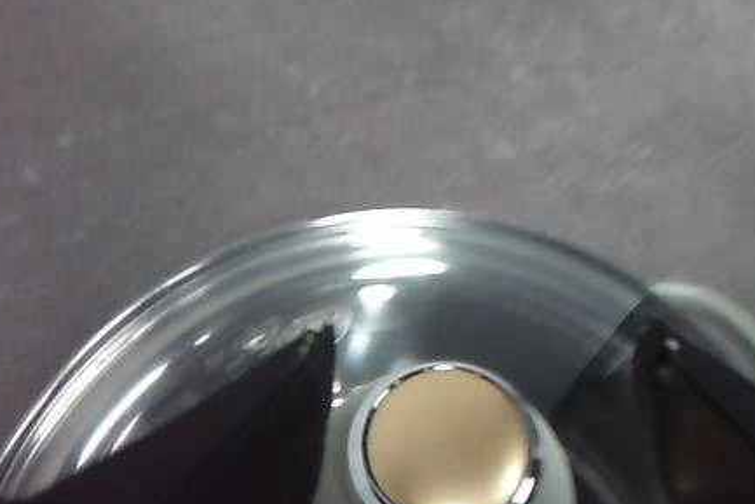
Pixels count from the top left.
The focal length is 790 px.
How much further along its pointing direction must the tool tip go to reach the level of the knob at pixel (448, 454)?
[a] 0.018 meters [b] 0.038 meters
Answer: b
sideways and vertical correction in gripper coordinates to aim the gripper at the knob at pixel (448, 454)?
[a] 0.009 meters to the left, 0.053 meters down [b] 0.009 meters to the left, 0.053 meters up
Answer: a
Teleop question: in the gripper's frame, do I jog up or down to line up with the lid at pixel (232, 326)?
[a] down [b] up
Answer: a
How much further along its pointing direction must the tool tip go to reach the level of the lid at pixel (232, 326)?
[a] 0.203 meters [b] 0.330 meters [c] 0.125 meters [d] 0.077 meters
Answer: c
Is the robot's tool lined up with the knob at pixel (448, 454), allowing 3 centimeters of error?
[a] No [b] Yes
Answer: a
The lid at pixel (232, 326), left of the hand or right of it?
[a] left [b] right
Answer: a
